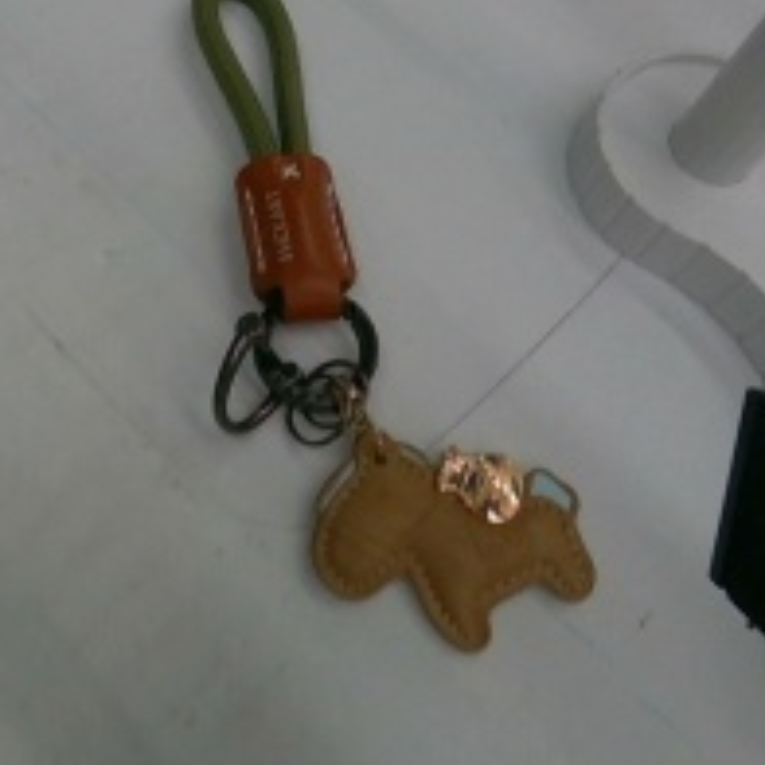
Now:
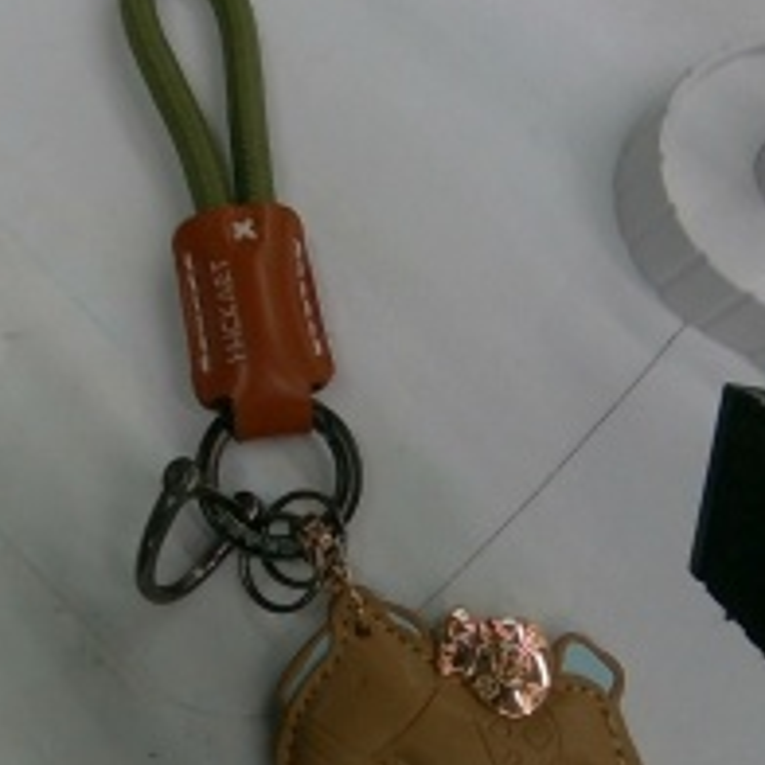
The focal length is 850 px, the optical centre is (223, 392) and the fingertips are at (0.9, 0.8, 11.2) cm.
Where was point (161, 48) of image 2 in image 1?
[225, 48]
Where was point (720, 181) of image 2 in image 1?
[643, 149]
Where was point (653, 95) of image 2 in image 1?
[593, 94]
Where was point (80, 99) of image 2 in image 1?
[160, 85]
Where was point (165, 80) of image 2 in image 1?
[228, 69]
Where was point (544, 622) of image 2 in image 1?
[517, 459]
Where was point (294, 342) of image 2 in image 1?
[327, 254]
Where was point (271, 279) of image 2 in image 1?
[309, 208]
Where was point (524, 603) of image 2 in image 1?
[503, 449]
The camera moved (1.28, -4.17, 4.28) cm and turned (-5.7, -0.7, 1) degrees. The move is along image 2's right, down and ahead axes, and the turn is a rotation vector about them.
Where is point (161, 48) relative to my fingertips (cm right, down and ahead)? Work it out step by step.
In image 1: (225, 48)
Lens distortion: small
Without the rotation = (225, 48) rotated by (5.7, 0.7, -1) degrees = (229, -55)
Parallax in y = -55 - 48 = -103 px
Pixels from centre = -55 - 392 = -447 px
Depth = (focal length * move down - pixels from centre * move ahead) / parallax = (850 * (-4.17) - (-447) * 4.28) / (-103) = (-3544.5 - (-1913.16)) / (-103) = -1631.34 / (-103) = 15.8 cm
Right of the camera = (x - centre x) * depth / focal length = (161 - 223) * 15.8 / 850 = -1.2 cm
Down from the camera = (y - centre y) * depth / focal length = (48 - 392) * 15.8 / 850 = -6.4 cm
From the fingertips = (right, down, depth) - fingertips = (-1.2, -6.4, 15.8) - (0.9, 0.8, 11.2) = (-2.1, -7.2, 4.6) cm
Between the fingers? no
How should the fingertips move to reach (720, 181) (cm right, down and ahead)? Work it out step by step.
In image 1: (643, 149)
Lens distortion: small
Without the rotation = (643, 149) rotated by (5.7, 0.7, -1) degrees = (666, 45)
Parallax in y = 45 - 181 = -136 px
Pixels from centre = 45 - 392 = -347 px
Depth = (focal length * move down - pixels from centre * move ahead) / parallax = (850 * (-4.17) - (-347) * 4.28) / (-136) = (-3544.5 - (-1485.16)) / (-136) = -2059.34 / (-136) = 15.1 cm
Right of the camera = (x - centre x) * depth / focal length = (720 - 223) * 15.1 / 850 = 8.8 cm
Down from the camera = (y - centre y) * depth / focal length = (181 - 392) * 15.1 / 850 = -3.7 cm
From the fingertips = (right, down, depth) - fingertips = (8.8, -3.7, 15.1) - (0.9, 0.8, 11.2) = (7.9, -4.5, 3.9) cm
Between the fingers? no
